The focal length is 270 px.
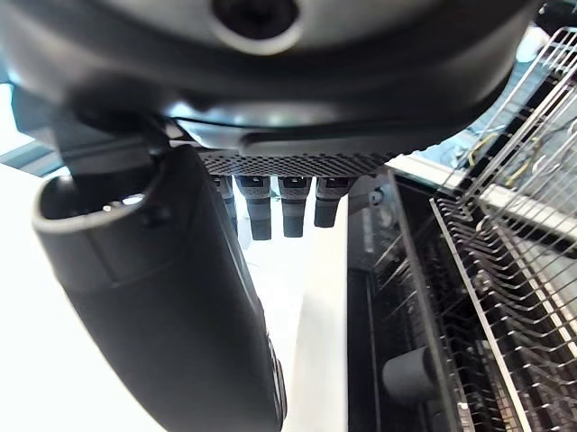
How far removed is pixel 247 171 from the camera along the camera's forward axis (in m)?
0.103

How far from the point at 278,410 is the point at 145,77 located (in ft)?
0.331

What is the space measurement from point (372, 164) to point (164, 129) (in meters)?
0.061

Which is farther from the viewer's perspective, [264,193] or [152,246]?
[264,193]

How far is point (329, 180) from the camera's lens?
14.5 centimetres

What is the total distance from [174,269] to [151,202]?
0.044ft

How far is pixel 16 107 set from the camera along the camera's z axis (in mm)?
43

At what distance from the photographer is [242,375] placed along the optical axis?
0.236 feet

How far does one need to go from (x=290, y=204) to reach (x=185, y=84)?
125 mm

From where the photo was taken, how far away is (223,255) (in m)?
0.062

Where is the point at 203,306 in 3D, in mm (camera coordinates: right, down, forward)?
(-18, 17, 58)

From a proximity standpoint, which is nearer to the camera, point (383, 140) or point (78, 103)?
point (78, 103)

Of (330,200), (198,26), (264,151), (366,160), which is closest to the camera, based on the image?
(198,26)

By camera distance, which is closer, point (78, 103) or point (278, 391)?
point (78, 103)

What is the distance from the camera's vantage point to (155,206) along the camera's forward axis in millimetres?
47

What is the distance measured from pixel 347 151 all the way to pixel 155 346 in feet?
0.204

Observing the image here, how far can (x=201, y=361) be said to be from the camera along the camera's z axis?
62 mm

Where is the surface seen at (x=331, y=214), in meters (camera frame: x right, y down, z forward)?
(0.026, -0.007, 0.163)

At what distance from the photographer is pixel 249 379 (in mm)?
74

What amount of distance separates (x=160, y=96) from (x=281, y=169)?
59mm

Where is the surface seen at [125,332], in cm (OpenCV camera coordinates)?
(-3.2, 2.1, 5.3)

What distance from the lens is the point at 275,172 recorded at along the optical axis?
10.6 cm

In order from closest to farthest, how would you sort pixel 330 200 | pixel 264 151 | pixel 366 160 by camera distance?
pixel 264 151 < pixel 366 160 < pixel 330 200
